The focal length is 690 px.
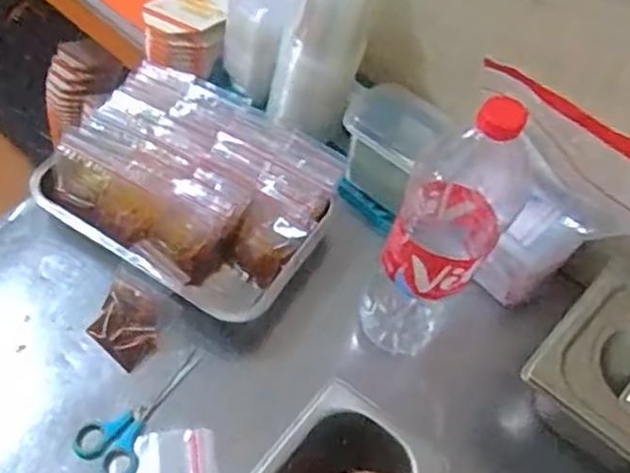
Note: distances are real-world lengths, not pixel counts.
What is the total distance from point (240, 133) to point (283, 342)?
0.787 feet

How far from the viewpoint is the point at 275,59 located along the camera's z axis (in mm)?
835

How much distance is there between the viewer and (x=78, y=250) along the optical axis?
2.432ft

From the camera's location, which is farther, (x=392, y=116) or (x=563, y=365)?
(x=392, y=116)

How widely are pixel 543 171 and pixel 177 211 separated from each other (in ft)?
1.211

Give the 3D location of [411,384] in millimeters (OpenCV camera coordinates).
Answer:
(96, 154, 733)

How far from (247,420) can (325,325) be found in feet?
0.465

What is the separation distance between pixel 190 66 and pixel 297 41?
175 millimetres

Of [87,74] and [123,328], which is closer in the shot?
[123,328]

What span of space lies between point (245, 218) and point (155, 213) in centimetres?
9.8

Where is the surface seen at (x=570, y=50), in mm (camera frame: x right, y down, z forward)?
(224, -166, 670)

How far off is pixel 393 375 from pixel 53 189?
42.2 cm

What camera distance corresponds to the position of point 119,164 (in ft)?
2.449

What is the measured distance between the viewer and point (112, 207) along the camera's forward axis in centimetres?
73.9

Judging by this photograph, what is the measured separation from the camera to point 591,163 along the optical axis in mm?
641

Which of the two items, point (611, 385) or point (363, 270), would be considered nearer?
point (611, 385)

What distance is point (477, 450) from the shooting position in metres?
0.762

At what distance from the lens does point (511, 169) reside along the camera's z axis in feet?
2.383

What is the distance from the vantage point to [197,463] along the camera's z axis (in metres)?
0.643

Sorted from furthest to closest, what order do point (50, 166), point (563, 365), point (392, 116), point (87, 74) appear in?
point (87, 74) > point (392, 116) > point (50, 166) > point (563, 365)

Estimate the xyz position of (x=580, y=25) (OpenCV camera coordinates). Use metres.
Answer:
(0.225, -0.182, 0.651)

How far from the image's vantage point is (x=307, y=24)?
0.755 m

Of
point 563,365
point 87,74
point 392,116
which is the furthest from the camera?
point 87,74
